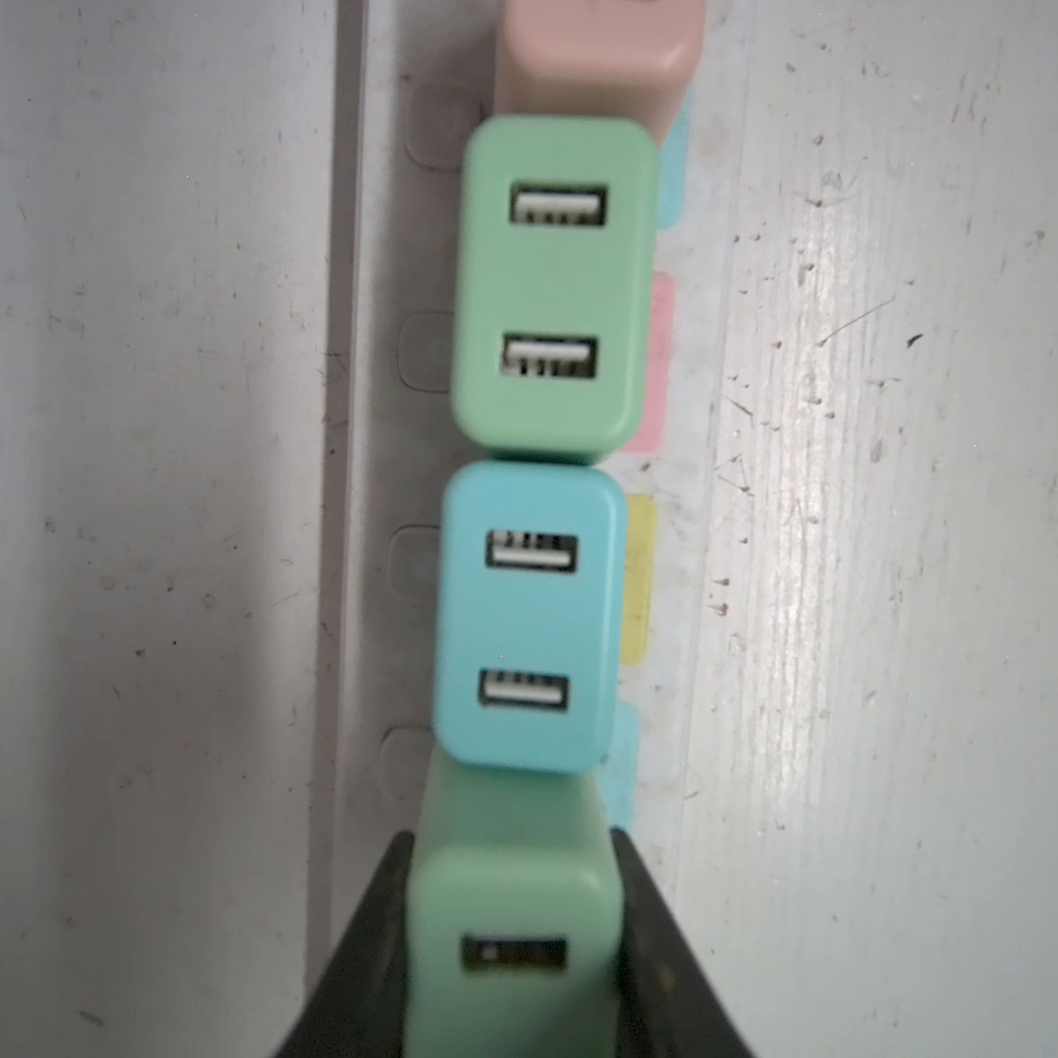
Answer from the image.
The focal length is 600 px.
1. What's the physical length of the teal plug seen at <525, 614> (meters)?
I'd say 0.04 metres.
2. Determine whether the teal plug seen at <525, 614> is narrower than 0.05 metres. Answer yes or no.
Yes
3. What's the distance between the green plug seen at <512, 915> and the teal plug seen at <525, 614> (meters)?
It's about 0.03 metres.
